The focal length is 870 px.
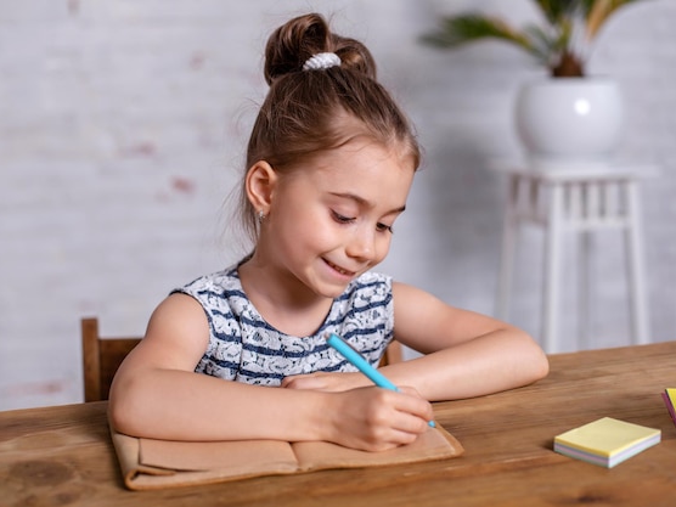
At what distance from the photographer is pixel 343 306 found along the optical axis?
124cm

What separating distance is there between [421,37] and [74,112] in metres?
1.06

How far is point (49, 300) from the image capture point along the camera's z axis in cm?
250

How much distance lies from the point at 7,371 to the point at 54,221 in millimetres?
448

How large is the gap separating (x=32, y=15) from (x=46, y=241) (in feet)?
2.04

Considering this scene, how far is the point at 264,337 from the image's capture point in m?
1.17

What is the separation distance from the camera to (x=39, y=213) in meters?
2.46

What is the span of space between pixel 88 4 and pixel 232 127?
20.5 inches

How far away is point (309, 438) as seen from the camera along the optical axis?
849 millimetres

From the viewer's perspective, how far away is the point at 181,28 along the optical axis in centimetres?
250

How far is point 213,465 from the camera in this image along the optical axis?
30.8 inches

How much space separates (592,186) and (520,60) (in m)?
0.60

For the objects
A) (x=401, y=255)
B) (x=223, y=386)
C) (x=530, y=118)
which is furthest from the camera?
(x=401, y=255)

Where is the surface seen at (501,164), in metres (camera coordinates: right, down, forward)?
(0.48, -0.26, 2.57)

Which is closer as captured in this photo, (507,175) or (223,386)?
(223,386)

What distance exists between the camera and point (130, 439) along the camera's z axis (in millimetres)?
853

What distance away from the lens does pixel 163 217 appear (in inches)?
101

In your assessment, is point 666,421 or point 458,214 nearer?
point 666,421

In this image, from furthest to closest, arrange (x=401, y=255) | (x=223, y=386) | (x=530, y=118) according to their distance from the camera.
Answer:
(x=401, y=255)
(x=530, y=118)
(x=223, y=386)

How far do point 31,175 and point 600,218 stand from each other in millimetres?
1603

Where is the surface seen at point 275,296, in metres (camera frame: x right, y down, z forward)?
(-0.09, 0.06, 1.20)

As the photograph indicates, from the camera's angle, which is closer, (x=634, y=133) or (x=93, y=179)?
(x=93, y=179)

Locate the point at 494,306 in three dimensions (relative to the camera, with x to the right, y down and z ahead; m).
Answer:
(0.52, 0.18, 2.91)
